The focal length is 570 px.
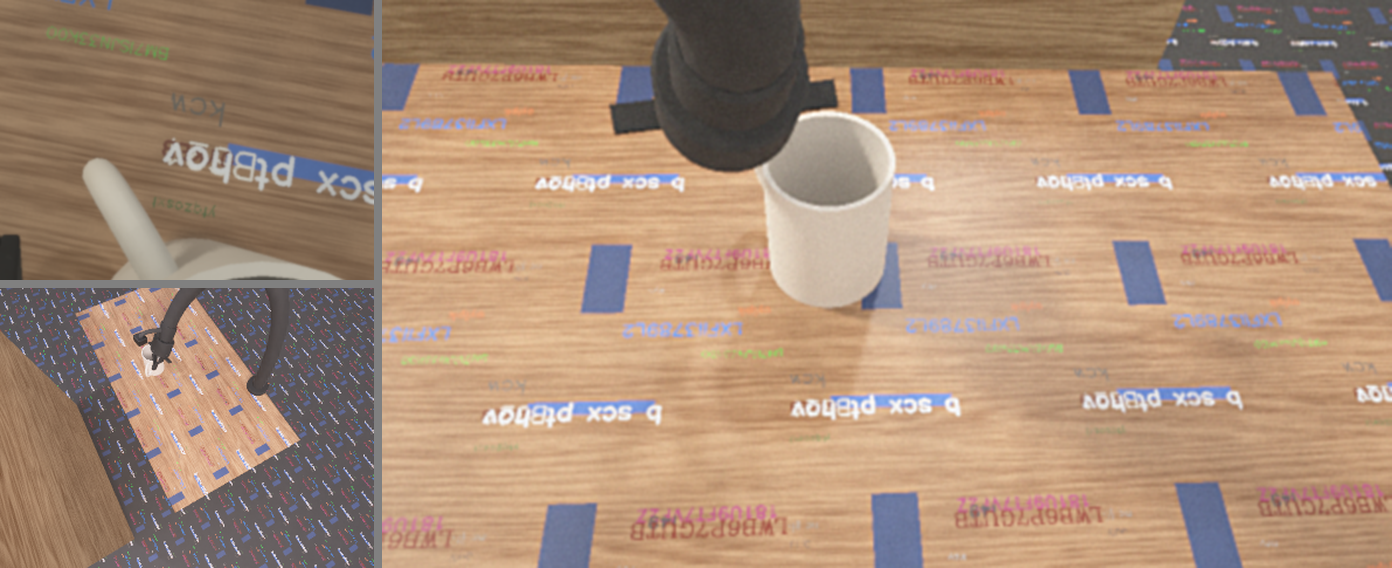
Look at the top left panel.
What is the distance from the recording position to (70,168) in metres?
0.229

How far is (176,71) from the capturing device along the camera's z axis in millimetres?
240

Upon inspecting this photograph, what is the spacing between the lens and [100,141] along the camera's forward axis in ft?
0.762

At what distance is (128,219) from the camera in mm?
141

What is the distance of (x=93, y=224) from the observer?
22.8cm

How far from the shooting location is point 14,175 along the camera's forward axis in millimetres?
226

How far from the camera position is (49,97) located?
231 millimetres

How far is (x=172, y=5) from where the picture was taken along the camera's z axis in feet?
0.800
